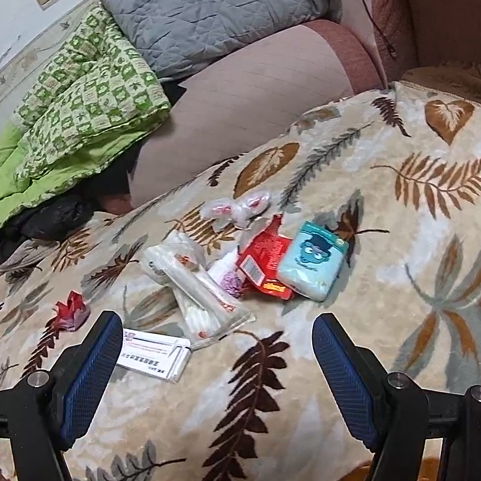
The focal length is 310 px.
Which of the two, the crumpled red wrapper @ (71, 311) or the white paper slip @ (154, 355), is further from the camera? the crumpled red wrapper
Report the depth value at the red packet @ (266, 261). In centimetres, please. 32.8 cm
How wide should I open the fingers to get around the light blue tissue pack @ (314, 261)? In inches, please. 2.2 in
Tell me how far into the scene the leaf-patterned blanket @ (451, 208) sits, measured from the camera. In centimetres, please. 27.5 cm
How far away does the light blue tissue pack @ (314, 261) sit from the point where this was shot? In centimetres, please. 29.5 cm
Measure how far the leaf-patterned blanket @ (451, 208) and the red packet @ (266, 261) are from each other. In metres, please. 0.223 m
